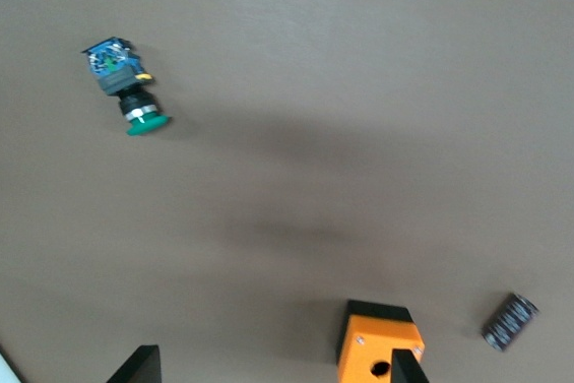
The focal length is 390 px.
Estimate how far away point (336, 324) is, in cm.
45.4
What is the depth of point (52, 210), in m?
0.403
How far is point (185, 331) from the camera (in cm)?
45.7
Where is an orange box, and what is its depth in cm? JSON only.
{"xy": [378, 329], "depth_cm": 39.9}
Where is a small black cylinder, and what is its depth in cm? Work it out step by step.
Position in the image: (516, 312)
Edges: (488, 343), (526, 300)
Size in pixels = √((526 - 488)² + (343 - 300)²) = 57 px
Actual size ≈ 6.4 cm
Depth = focal length × actual size / size in pixels = 390 × 6.4 / 57 = 43.8 cm
